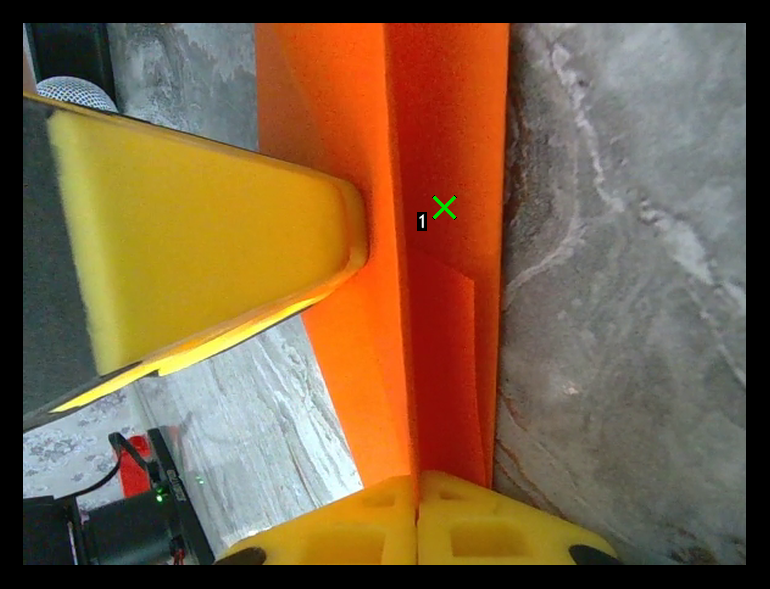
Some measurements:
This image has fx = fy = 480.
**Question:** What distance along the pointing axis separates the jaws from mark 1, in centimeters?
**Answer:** 0.7 cm

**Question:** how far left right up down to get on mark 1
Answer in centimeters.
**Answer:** right by 0.4 cm, up by 5.5 cm

